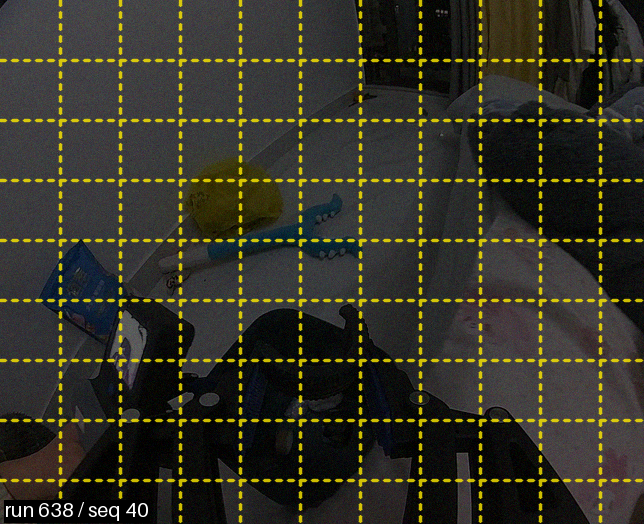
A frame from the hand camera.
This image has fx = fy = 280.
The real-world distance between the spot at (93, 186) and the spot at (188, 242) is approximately 0.42 m.
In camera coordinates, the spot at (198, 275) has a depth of 0.83 m.
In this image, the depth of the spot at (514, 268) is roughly 0.16 m.
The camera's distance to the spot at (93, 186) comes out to 0.56 m.
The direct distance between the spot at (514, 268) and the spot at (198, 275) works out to 0.86 m.
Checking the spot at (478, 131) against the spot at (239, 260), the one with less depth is the spot at (478, 131).
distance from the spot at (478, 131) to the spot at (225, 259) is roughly 0.80 m
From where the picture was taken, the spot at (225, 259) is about 0.86 m away.
